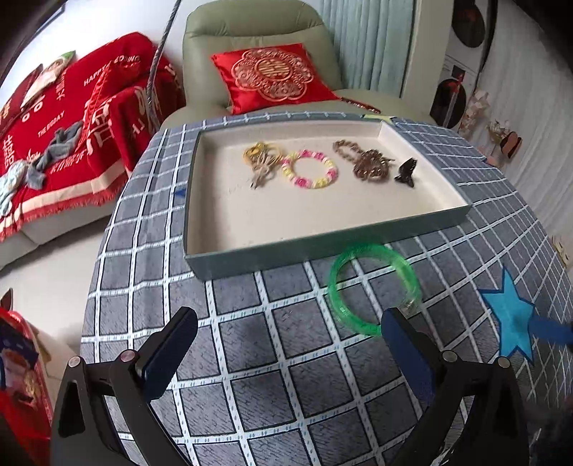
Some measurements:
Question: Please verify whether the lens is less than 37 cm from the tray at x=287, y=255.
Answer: yes

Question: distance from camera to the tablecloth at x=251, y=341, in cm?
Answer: around 13.7 cm

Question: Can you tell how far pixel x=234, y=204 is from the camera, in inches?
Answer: around 8.2 in

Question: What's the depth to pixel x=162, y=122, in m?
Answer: around 0.831 m

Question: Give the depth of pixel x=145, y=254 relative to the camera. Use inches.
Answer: around 6.9 in

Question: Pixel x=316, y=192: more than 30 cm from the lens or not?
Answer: no

